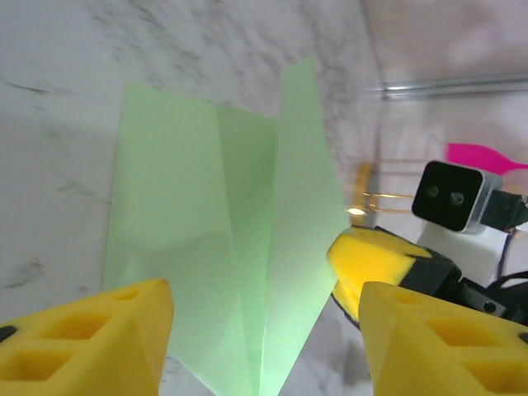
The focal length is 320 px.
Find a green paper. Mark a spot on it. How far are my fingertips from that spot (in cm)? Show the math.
Where the fingertips would meet: pixel (266, 297), depth ~ 9.5 cm
Green paper: pixel (228, 209), depth ~ 22.8 cm
Forward = object depth - fingertip depth = 22.8 - 9.5 = 13.3 cm
Right of the fingertips ~ -2.6 cm
Down from the fingertips ~ -2.0 cm
Distance = sqrt(forward**2 + right**2 + down**2) = sqrt(13.3**2 + (-2.6)**2 + (-2.0)**2) = 13.7 cm
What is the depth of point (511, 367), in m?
0.056
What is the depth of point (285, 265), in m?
0.160
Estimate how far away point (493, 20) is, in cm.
50.6
